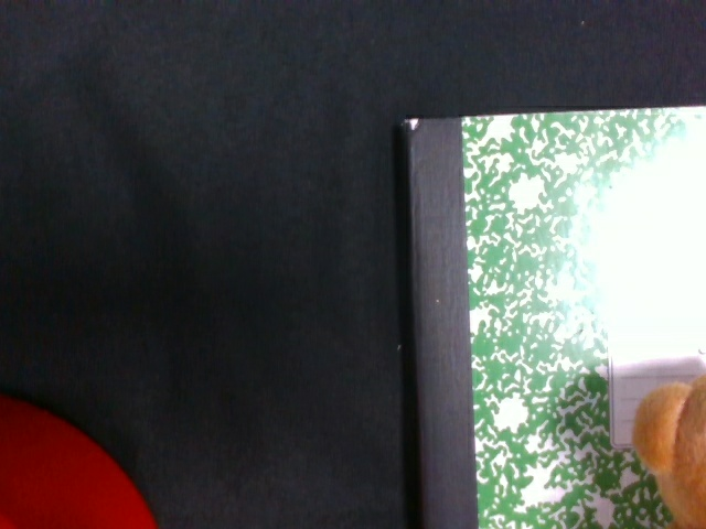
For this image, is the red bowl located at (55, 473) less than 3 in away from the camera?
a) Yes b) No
b) No
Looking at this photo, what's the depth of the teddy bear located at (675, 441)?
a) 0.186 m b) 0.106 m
a) 0.186 m
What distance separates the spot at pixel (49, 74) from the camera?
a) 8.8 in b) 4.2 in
a) 8.8 in
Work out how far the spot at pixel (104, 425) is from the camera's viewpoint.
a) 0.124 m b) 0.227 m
b) 0.227 m
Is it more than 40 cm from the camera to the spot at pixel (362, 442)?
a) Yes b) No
b) No
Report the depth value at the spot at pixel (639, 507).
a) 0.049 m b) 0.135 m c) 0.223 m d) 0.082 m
c) 0.223 m
